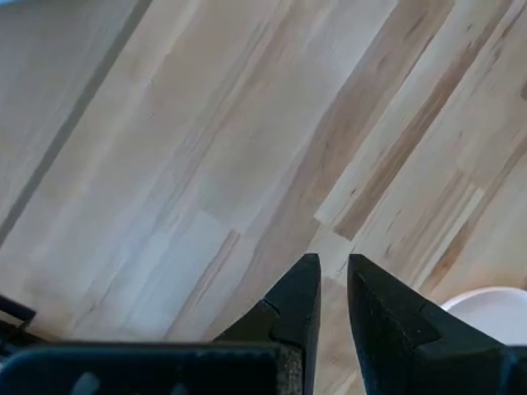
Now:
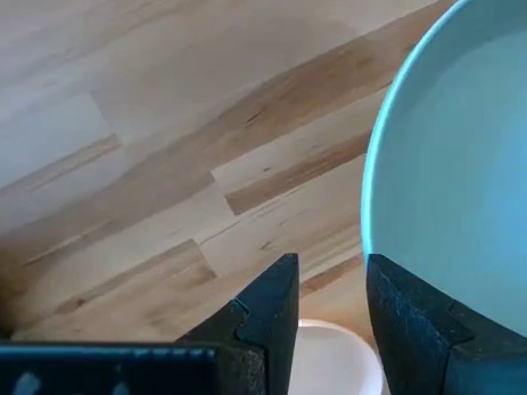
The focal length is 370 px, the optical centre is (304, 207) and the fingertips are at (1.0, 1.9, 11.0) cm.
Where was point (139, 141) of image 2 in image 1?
[252, 223]
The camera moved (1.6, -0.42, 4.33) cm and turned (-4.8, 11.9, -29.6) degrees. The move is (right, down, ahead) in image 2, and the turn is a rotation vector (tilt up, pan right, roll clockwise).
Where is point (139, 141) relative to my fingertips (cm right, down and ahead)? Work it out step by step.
Match in image 1: (252, 223)
Lens distortion: small
Without the rotation = (252, 223) rotated by (4.8, -11.9, 29.6) degrees = (180, 144)
Parallax in x = 180 - 139 = 41 px
Pixels from centre = 180 - 304 = -124 px
Depth = (focal length · move right - pixels from centre · move ahead) / parallax = (370 · 1.6 - (-124) · 4.33) / 41 = (592 - (-536.92)) / 41 = 1128.92 / 41 = 27.5 cm
Right of the camera = (x - centre x) · depth / focal length = (139 - 304) · 27.5 / 370 = -12.3 cm
Down from the camera = (y - centre y) · depth / focal length = (141 - 207) · 27.5 / 370 = -4.9 cm
From the fingertips = (right, down, depth) - fingertips = (-12.3, -4.9, 27.5) - (1.0, 1.9, 11.0) = (-13.3, -6.8, 16.5) cm
Between the fingers? no
